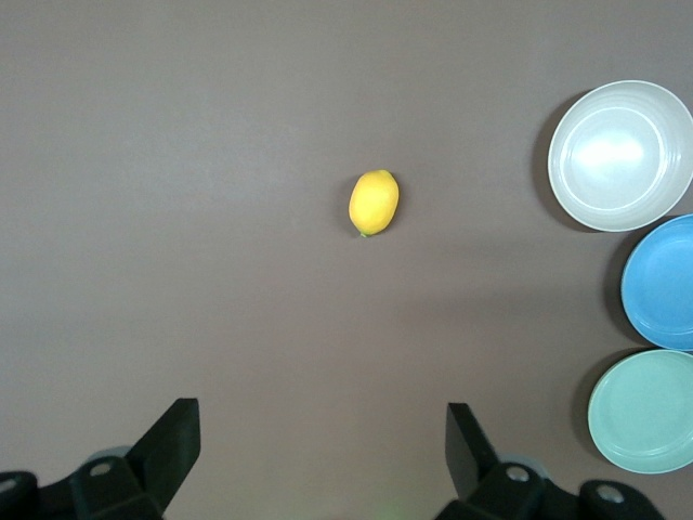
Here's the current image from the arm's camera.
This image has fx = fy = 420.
(1) Camera-to-spot at (x=659, y=102) range? Round it. Reply in plain English.
Solution: 55 cm from the camera.
(2) I'm wondering how far the spot at (x=606, y=296) is from the spot at (x=383, y=186). Round it. Reply in plain English.
Solution: It's about 37 cm.
(3) How far is the spot at (x=595, y=402) to the spot at (x=544, y=68)? Round it. Reply in plain English.
Solution: Looks like 49 cm.
(4) How far apart are the spot at (x=659, y=102) and the spot at (x=28, y=52) in real space, point to point? Round it. Reply in plain English.
Solution: Roughly 86 cm in a straight line.
(5) Depth of the spot at (x=544, y=68) from the viewer? Round it. Reply in plain English.
Solution: Approximately 56 cm.
(6) If I'm looking through this camera, how far away is the spot at (x=606, y=296)? Round it. Reply in plain English.
Solution: Around 61 cm.
(7) please estimate depth for the spot at (x=28, y=52)
Round it. Reply in plain English.
Solution: Around 58 cm.
